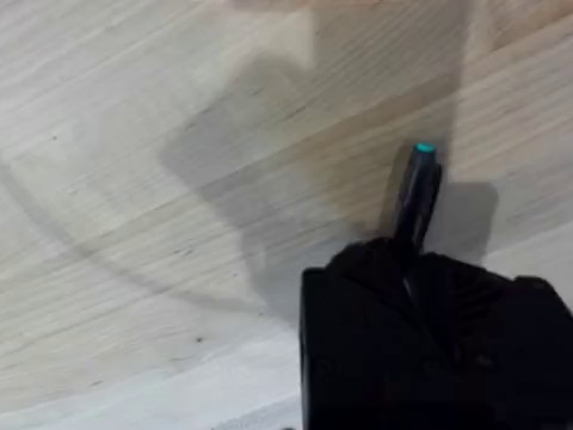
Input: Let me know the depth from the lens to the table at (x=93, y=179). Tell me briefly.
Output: Close to 190 millimetres.
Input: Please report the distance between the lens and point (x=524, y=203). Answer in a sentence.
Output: I'd estimate 198 millimetres.
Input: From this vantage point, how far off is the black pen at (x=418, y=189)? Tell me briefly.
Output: Somewhere near 198 millimetres.
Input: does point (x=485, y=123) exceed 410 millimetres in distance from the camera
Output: No.
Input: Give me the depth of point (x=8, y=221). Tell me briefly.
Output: 199 millimetres from the camera.
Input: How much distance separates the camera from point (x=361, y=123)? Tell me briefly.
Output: About 180 millimetres from the camera.
